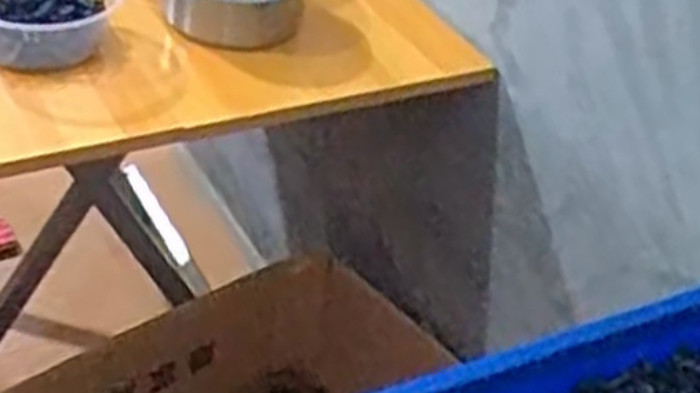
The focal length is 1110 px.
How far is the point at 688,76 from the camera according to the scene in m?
0.847

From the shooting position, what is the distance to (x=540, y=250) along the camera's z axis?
1.019 metres

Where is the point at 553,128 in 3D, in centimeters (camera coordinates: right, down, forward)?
(16.8, -5.8, 97.0)

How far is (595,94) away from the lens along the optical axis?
3.033 feet

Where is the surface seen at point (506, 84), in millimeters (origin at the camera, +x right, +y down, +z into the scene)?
(136, -100, 1012)

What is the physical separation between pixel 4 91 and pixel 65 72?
0.180 ft

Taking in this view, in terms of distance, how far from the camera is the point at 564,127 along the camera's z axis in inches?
37.73

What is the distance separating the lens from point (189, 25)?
3.261 ft

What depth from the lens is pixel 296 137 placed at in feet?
4.858

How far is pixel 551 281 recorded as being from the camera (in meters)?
1.003

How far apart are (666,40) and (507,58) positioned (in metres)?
0.182

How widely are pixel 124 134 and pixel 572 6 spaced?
37.9cm

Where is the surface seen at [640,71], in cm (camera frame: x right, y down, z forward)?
(21.7, -9.6, 88.5)

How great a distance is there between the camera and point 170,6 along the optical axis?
3.346 feet

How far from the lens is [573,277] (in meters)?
0.978
